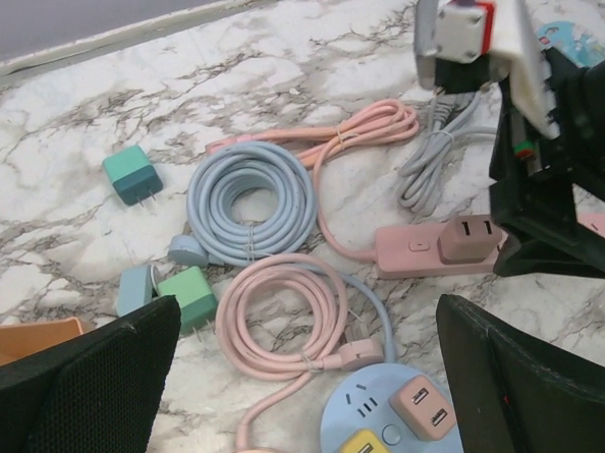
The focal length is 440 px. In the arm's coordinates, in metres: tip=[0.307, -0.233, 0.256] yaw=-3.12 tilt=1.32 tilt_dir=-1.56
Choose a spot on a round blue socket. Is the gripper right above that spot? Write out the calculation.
Round blue socket: at (360, 409)
Going straight down, the gripper lands at: (311, 395)
Offset right in the picture: about 0.038 m
Offset up in the picture: about -0.015 m
Picture right, in the arm's axes = (cos(yaw), sin(yaw)) = (cos(-3.12), sin(-3.12)) = (-1.000, -0.022)
Picture up, in the arm's axes = (-sin(yaw), cos(yaw)) = (0.022, -1.000)
Move = offset right * picture right + offset up * picture up = 0.038 * (-1.000, -0.022) + (-0.015) * (0.022, -1.000) = (-0.038, 0.014) m
Target = tip + move = (0.307, -0.233) + (-0.038, 0.014) = (0.269, -0.219) m
Distance to move = sqrt((-0.038)^2 + 0.014^2) = 0.040 m
Lined up (within 0.02 m)? 0.040 >= 0.02, so no
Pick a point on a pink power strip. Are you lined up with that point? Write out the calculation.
Pink power strip: at (407, 249)
Going straight down, the gripper lands at: (311, 395)
Offset right in the picture: about 0.086 m
Offset up in the picture: about 0.119 m
Picture right, in the arm's axes = (cos(yaw), sin(yaw)) = (cos(-3.12), sin(-3.12)) = (-1.000, -0.022)
Picture up, in the arm's axes = (-sin(yaw), cos(yaw)) = (0.022, -1.000)
Move = offset right * picture right + offset up * picture up = 0.086 * (-1.000, -0.022) + 0.119 * (0.022, -1.000) = (-0.083, -0.121) m
Target = tip + move = (0.307, -0.233) + (-0.083, -0.121) = (0.224, -0.354) m
Distance to move = sqrt((-0.083)^2 + (-0.121)^2) = 0.147 m
Lined up (within 0.02 m)? 0.147 >= 0.02, so no
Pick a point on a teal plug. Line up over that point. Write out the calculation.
Teal plug: at (129, 170)
Going straight down, the gripper lands at: (311, 395)
Offset right in the picture: about -0.174 m
Offset up in the picture: about 0.202 m
Picture right, in the arm's axes = (cos(yaw), sin(yaw)) = (cos(-3.12), sin(-3.12)) = (-1.000, -0.022)
Picture up, in the arm's axes = (-sin(yaw), cos(yaw)) = (0.022, -1.000)
Move = offset right * picture right + offset up * picture up = -0.174 * (-1.000, -0.022) + 0.202 * (0.022, -1.000) = (0.178, -0.198) m
Target = tip + move = (0.307, -0.233) + (0.178, -0.198) = (0.485, -0.431) m
Distance to move = sqrt(0.178^2 + (-0.198)^2) = 0.266 m
Already lined up (within 0.02 m)? 0.266 >= 0.02, so no
